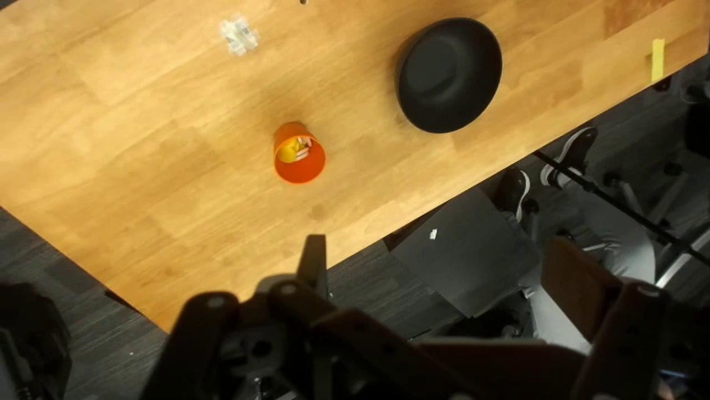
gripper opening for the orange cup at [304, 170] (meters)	0.077
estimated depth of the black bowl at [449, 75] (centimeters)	66.9
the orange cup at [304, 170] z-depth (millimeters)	620
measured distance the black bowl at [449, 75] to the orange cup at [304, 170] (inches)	11.3
